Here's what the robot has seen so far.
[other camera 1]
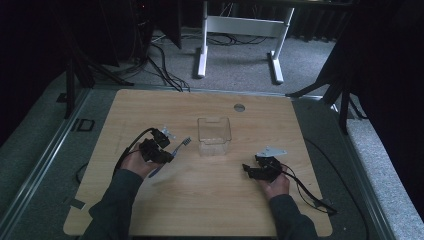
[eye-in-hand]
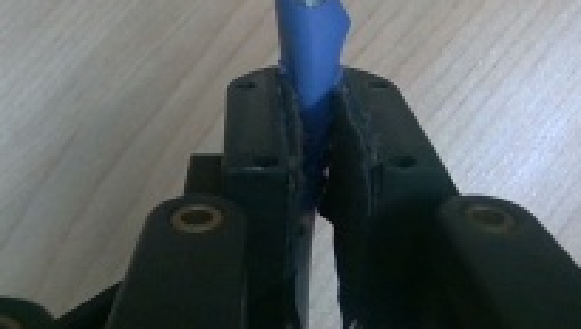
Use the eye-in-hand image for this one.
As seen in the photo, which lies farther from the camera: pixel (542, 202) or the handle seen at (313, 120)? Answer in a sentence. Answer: When pixel (542, 202) and the handle seen at (313, 120) are compared by camera distance, the farther is pixel (542, 202).
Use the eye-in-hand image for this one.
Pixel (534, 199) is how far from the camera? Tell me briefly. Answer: The camera's distance to pixel (534, 199) comes out to 183 millimetres.
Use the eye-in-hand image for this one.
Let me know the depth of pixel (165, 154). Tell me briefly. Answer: In camera coordinates, pixel (165, 154) has a depth of 172 millimetres.
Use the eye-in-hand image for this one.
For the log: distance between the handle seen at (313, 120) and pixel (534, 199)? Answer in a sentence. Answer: The 3D distance between the handle seen at (313, 120) and pixel (534, 199) comes to 105 millimetres.
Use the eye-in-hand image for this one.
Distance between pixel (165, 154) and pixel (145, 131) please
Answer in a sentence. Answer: A straight line from pixel (165, 154) to pixel (145, 131) would be 9 millimetres long.
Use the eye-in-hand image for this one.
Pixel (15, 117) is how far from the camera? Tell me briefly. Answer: The depth at pixel (15, 117) is 168 millimetres.
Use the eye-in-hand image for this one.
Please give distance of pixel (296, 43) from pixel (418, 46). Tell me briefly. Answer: The 3D distance between pixel (296, 43) and pixel (418, 46) comes to 93 millimetres.
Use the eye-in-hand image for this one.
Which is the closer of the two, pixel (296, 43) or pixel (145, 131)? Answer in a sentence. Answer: When pixel (296, 43) and pixel (145, 131) are compared by distance to the camera, the closer is pixel (296, 43).
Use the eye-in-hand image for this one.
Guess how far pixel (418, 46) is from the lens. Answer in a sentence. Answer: Relative to the camera, pixel (418, 46) sits at a depth of 181 millimetres.
